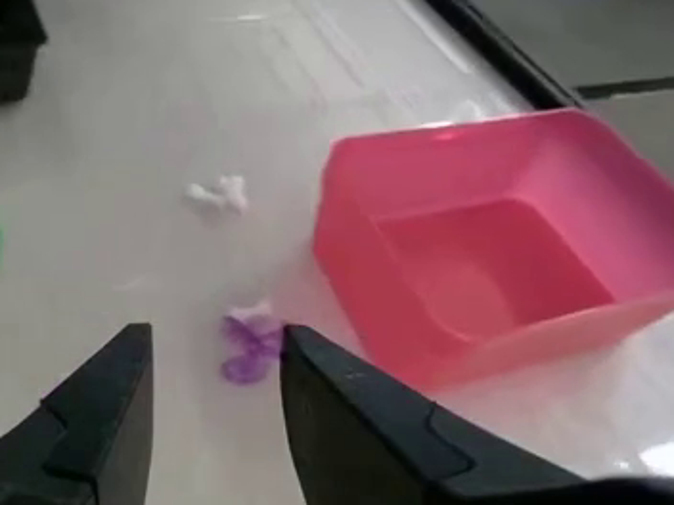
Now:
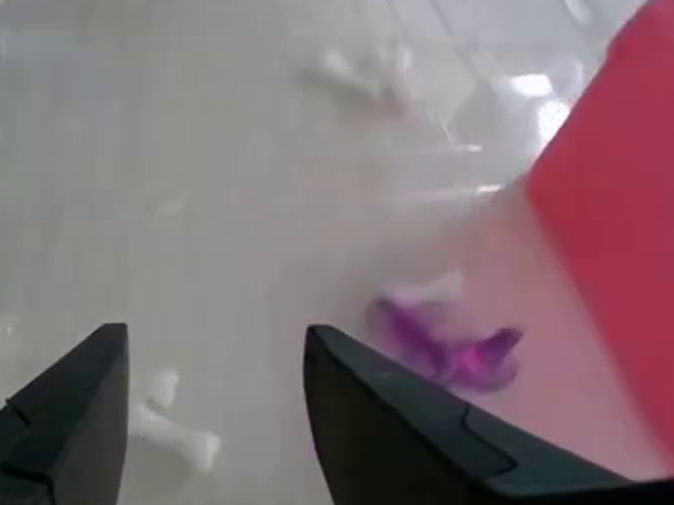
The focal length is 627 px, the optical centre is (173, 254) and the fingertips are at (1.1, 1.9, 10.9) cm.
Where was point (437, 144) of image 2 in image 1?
[259, 228]
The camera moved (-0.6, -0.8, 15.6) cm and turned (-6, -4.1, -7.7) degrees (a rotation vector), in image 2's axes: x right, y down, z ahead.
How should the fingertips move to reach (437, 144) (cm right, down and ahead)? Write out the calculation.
Match in image 1: (259, 228)
Lens distortion: small
Corrected for the turn = (259, 228) rotated by (6, 4.1, 7.7) degrees = (313, 176)
Disparity in x = 313 - 437 = -124 px
Pixels from centre = 313 - 173 = 140 px
Depth = (focal length * move right - pixels from centre * move ahead) / disparity = (627 * (-0.6) - 140 * 15.6) / (-124) = (-376.2 - 2184) / (-124) = -2560.2 / (-124) = 20.6 cm
Right of the camera = (x - centre x) * depth / focal length = (437 - 173) * 20.6 / 627 = 8.7 cm
Down from the camera = (y - centre y) * depth / focal length = (144 - 254) * 20.6 / 627 = -3.6 cm
Offset = (right, down, depth) - fingertips = (8.7, -3.6, 20.6) - (1.1, 1.9, 10.9) = (7.6, -5.5, 9.7) cm
Would the fingertips close on that exact spot? no
